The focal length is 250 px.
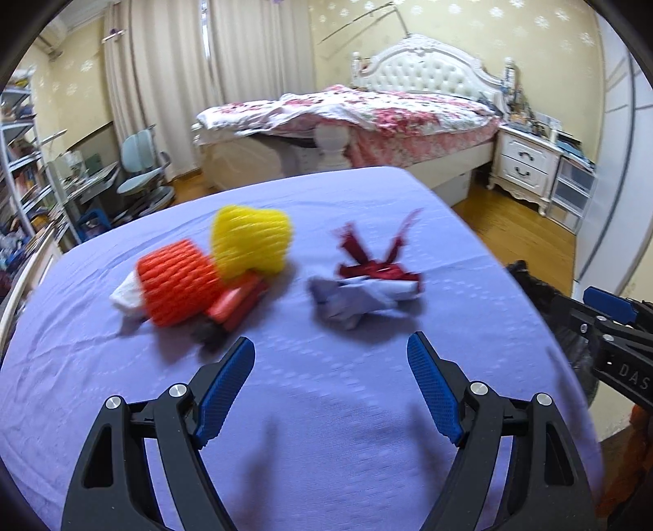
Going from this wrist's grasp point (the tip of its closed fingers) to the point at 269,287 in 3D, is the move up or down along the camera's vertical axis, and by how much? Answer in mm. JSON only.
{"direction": "up", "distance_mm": 24}

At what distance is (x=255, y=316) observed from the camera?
18.1cm

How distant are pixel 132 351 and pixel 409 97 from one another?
208.4cm

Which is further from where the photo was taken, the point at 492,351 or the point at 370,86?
the point at 370,86

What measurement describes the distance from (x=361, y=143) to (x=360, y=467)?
734mm

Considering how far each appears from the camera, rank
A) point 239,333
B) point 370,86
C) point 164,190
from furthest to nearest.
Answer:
point 370,86 → point 164,190 → point 239,333

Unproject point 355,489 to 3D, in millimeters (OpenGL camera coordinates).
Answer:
(14, -108, -91)

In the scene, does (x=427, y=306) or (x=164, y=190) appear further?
(x=164, y=190)

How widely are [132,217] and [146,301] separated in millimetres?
2348

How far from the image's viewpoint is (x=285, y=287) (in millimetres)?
200

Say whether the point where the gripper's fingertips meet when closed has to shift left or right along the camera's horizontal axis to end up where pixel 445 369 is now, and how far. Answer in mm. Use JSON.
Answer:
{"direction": "right", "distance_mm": 44}

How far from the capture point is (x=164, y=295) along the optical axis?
147 millimetres

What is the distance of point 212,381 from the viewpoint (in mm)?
77

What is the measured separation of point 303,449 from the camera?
110mm

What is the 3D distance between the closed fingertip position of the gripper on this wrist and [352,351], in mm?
31

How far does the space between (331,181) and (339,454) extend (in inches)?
13.07

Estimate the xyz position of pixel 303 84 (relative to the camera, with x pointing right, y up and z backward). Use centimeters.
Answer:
(-32.0, 245.5, -253.8)

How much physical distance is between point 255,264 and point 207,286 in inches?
1.59

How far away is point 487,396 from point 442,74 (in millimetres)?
2639

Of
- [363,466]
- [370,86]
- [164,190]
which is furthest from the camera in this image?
[370,86]

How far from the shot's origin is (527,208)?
56.04 inches

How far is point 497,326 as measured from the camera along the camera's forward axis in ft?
0.487

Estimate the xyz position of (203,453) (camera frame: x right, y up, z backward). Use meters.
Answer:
(-0.073, -0.104, -0.105)

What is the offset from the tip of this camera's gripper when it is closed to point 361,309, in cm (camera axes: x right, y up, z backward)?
(2.2, 1.3, -2.7)

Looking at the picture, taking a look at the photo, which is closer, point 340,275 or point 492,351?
point 492,351

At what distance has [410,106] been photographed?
921 millimetres

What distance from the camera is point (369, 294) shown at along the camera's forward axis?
5.90 inches
